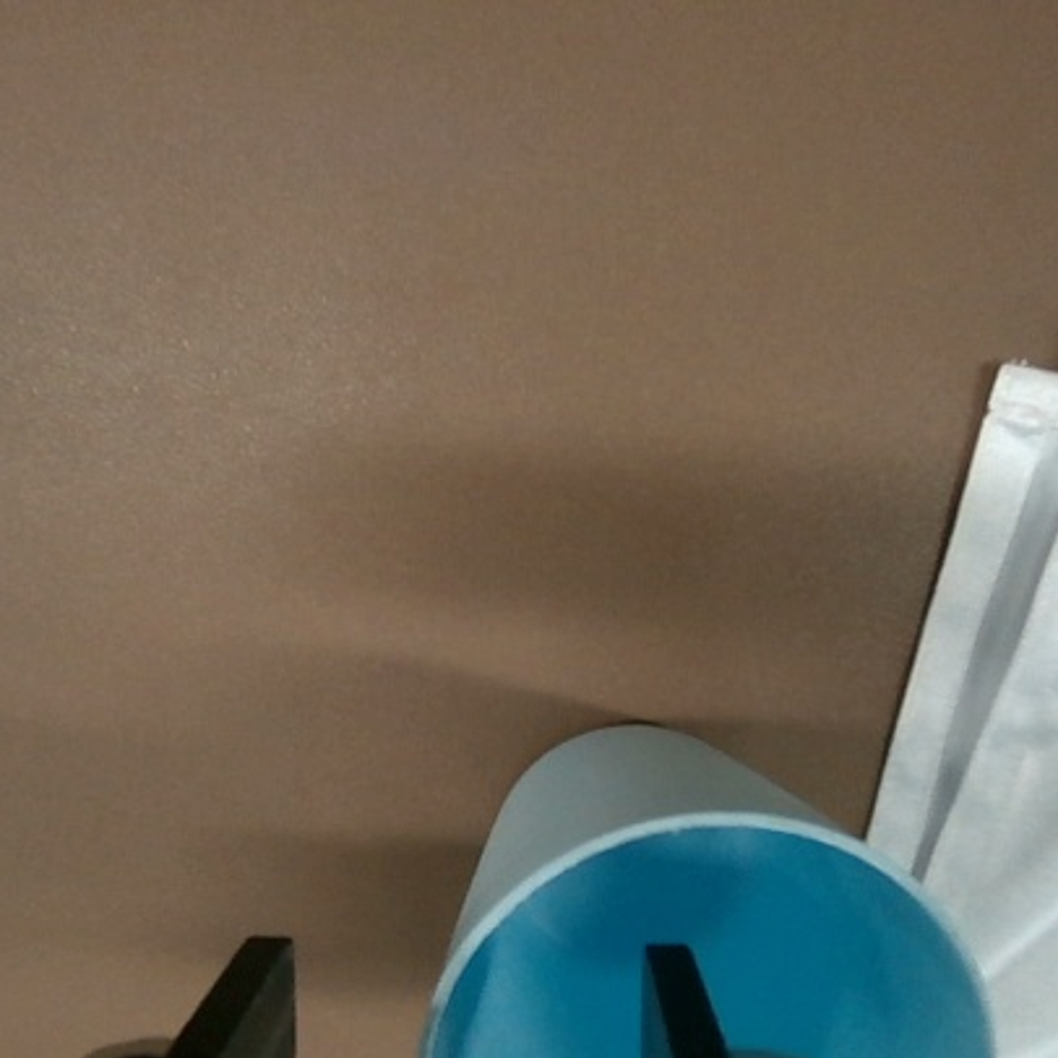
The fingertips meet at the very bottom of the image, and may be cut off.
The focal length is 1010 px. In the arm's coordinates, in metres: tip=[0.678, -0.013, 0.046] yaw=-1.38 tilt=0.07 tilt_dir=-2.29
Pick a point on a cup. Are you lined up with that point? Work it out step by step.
Cup: at (835, 978)
Where the gripper would land: (465, 1018)
Offset right in the image ≈ 0.063 m
Offset up in the image ≈ 0.001 m
Image right, in the arm's axes = (cos(yaw), sin(yaw)) = (cos(-1.38), sin(-1.38)) = (0.190, -0.982)
Image up, in the arm's axes = (-sin(yaw), cos(yaw)) = (0.982, 0.190)
Move = offset right · image right + offset up · image up = 0.063 · (0.190, -0.982) + 0.001 · (0.982, 0.190) = (0.013, -0.062) m
New position = tip + move = (0.678, -0.013) + (0.013, -0.062) = (0.691, -0.075) m
Length of the move = √(0.013² + (-0.062)²) = 0.063 m
Lined up (within 0.02 m)? 0.063 ≥ 0.02, so no
